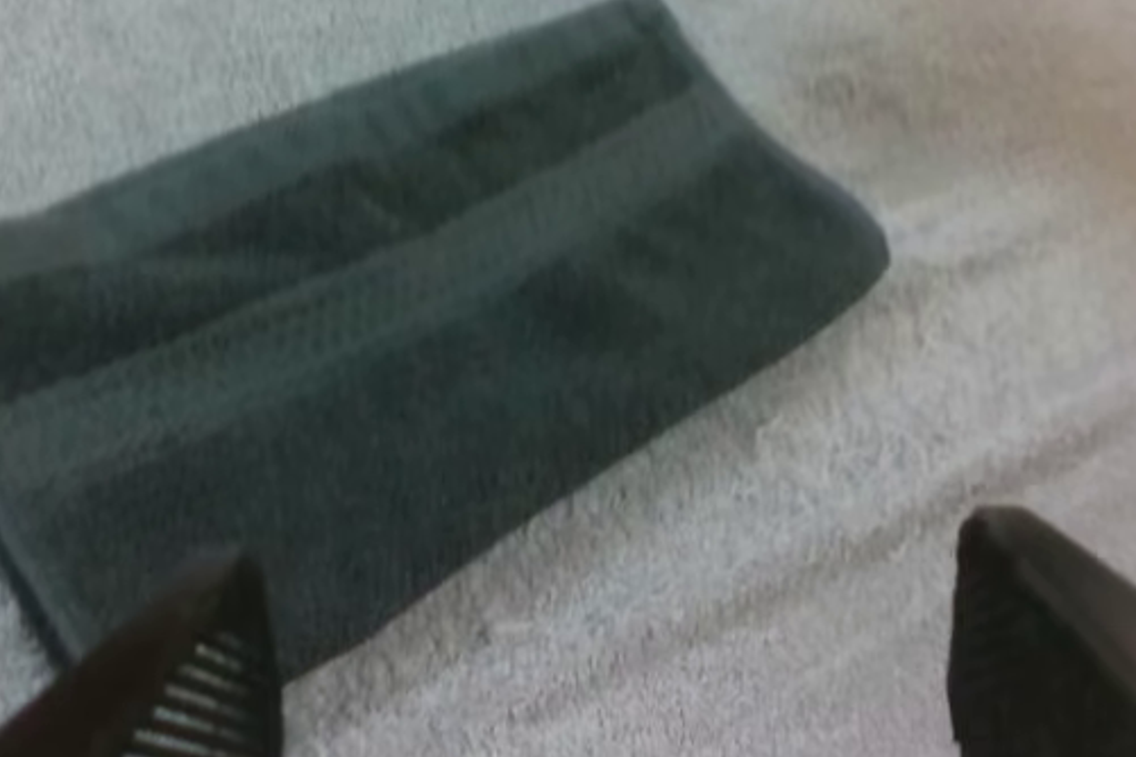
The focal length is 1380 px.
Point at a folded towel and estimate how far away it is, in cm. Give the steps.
Location: (382, 322)
Opposite edges: (273, 119), (518, 527)
Apparent size = sqrt((518 - 273)**2 + (527 - 119)**2) = 476 px
True size ~ 13.6 cm
Distance from the camera = focal length * true size / apparent size = 1380 * 13.6 / 476 = 39.4 cm
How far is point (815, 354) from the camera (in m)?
0.439
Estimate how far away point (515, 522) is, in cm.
36.7
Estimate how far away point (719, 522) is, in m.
0.394
